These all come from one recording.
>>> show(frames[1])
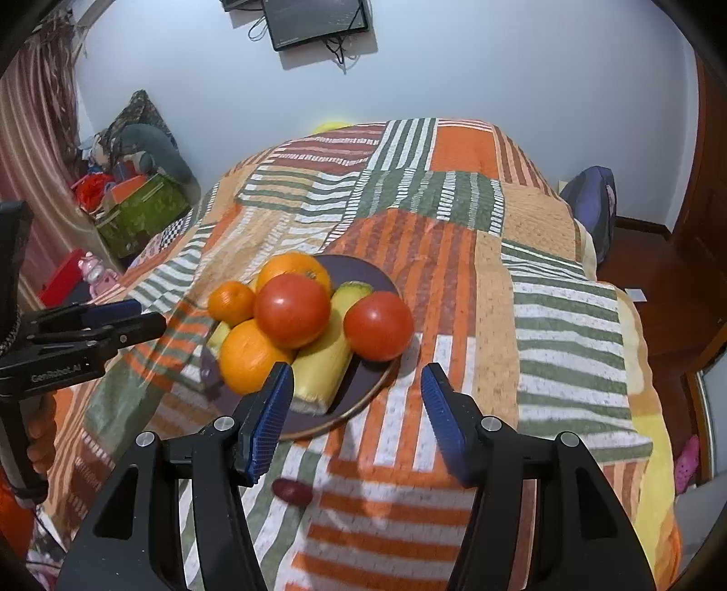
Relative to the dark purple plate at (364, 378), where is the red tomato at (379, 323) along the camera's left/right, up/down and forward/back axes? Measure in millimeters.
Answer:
right 8, up 40, back 19
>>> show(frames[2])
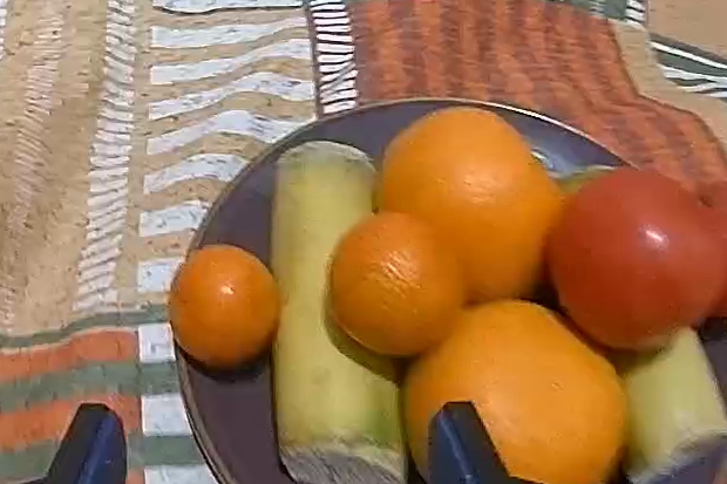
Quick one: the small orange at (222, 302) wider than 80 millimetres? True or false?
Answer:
false
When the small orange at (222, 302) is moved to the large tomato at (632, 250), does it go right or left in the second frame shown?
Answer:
right
